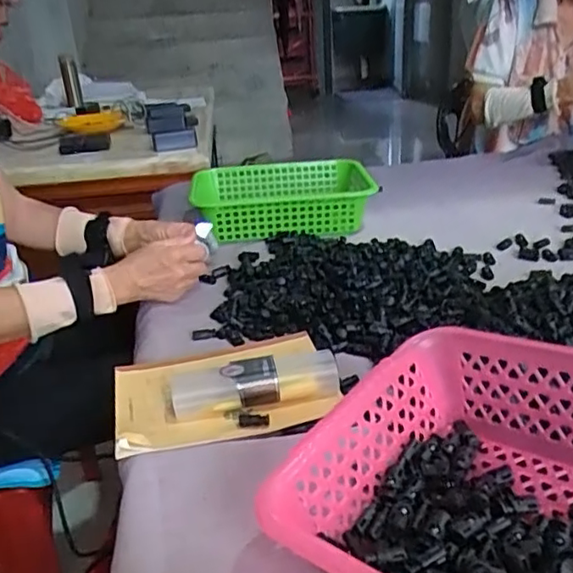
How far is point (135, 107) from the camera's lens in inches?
99.07

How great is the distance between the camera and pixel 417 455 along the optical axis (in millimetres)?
442

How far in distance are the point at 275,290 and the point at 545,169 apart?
2.474 feet

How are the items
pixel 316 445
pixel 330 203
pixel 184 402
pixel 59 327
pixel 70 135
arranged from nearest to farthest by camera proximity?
pixel 316 445
pixel 184 402
pixel 59 327
pixel 330 203
pixel 70 135

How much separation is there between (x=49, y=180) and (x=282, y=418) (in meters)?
1.456

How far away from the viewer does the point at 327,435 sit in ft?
1.332

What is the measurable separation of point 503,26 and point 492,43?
3.9 cm

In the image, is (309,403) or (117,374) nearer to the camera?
(309,403)

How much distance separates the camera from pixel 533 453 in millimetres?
433

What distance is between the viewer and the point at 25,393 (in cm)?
76.8

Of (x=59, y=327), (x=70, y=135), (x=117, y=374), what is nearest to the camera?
(x=117, y=374)

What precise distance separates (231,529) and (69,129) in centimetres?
202.1

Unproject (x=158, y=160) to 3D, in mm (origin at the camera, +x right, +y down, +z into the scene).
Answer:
(-381, -374, 1785)

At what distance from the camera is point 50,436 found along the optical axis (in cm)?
78.6

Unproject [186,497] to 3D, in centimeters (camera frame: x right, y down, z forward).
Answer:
(-7.7, 16.2, 45.9)

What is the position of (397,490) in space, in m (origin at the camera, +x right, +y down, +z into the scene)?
(0.077, 0.141, 0.417)

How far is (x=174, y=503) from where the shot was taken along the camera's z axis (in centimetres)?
45.2

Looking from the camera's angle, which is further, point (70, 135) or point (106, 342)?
point (70, 135)

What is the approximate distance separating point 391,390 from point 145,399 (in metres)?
0.273

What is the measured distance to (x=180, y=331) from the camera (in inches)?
28.51

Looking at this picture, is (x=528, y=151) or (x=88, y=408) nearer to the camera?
(x=88, y=408)

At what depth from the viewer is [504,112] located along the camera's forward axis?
132.2cm

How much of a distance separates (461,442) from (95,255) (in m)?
0.649
